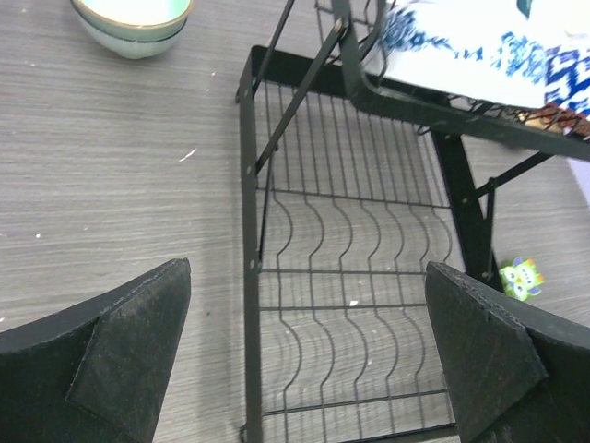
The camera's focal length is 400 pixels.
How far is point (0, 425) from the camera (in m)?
0.061
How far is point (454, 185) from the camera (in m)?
0.523
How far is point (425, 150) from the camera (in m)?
0.572
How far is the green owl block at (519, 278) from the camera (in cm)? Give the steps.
Real span ≈ 5.0 cm
Opposite edges: (510, 262), (530, 295)
Span in pixels = √((530 − 510)² + (295 − 262)²) = 39 px
Distance from the camera = focal length × real span / span in pixels = 400 × 5.0 / 39 = 51.3 cm
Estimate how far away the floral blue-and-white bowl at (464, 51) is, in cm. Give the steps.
Real span ≈ 9.1 cm
Opposite edges: (382, 30), (546, 60)
Span in pixels = √((546 − 382)² + (60 − 30)²) = 167 px
Distance from the camera = focal length × real span / span in pixels = 400 × 9.1 / 167 = 21.8 cm
